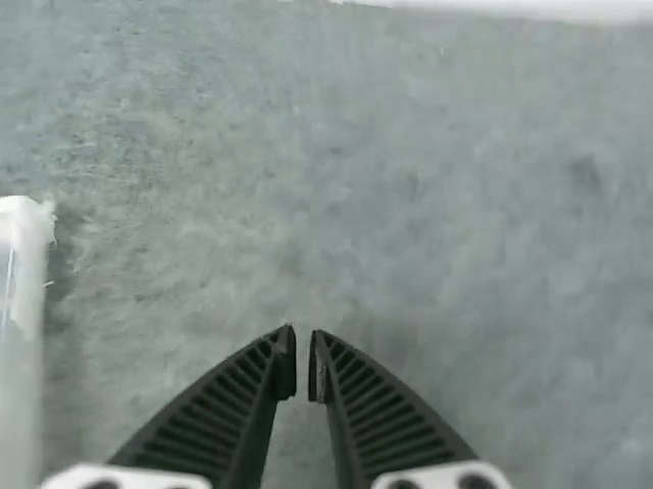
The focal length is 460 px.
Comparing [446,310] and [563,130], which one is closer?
[446,310]

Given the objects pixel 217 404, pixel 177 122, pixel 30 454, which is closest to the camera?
pixel 217 404

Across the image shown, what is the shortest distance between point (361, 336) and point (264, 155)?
0.378 ft

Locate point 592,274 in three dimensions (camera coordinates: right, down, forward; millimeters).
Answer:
(126, 14, 227)

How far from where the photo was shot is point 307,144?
0.852 ft

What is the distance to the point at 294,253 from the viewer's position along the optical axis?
0.714 ft

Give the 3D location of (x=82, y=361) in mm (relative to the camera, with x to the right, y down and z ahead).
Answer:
(-99, 46, 181)

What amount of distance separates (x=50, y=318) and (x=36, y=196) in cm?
6.8

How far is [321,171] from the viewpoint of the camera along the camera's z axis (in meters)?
0.25

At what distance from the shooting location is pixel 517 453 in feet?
0.58

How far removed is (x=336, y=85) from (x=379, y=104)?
3.0 cm

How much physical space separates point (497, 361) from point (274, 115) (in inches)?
7.05

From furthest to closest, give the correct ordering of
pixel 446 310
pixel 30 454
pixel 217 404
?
pixel 446 310 → pixel 30 454 → pixel 217 404

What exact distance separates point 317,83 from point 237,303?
6.22 inches

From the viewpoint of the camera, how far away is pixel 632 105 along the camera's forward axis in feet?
1.00

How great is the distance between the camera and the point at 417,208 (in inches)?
9.46

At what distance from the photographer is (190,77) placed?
0.921 feet

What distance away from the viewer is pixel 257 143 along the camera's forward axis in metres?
0.26

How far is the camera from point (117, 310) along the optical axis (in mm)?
194

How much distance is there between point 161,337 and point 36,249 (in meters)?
0.07

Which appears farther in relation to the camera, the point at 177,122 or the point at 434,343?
the point at 177,122

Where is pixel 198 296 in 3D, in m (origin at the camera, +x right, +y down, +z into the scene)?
(-0.060, 0.023, 0.201)

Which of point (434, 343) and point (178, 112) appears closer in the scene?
point (434, 343)
